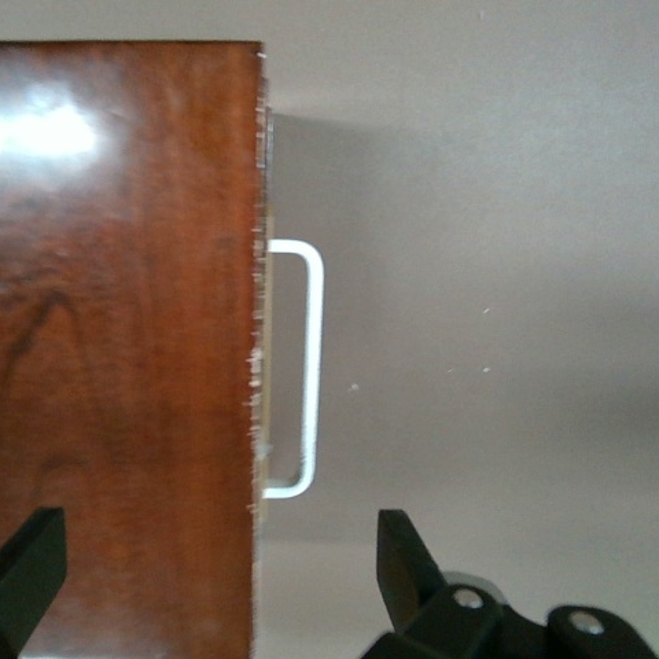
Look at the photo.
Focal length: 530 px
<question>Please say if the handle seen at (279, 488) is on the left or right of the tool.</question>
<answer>right</answer>
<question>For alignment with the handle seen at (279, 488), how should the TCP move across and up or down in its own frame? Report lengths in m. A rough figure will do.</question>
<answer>right by 0.03, down by 0.12</answer>
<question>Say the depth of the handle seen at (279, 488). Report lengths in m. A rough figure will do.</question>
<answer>0.52</answer>
